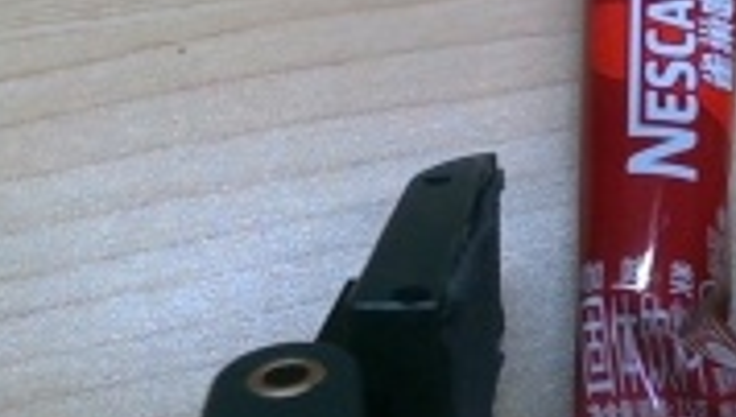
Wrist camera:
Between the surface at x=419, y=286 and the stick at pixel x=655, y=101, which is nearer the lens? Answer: The surface at x=419, y=286 is nearer the lens.
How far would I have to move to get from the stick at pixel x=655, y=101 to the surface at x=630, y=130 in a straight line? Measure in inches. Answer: Looks like 0.2 inches.
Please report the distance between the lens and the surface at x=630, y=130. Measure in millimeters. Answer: About 103 millimeters.
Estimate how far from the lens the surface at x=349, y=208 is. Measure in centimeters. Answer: About 11.8 centimeters.
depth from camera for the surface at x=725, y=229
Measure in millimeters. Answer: Estimated at 100 millimeters.
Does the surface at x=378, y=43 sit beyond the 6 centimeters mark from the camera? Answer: yes
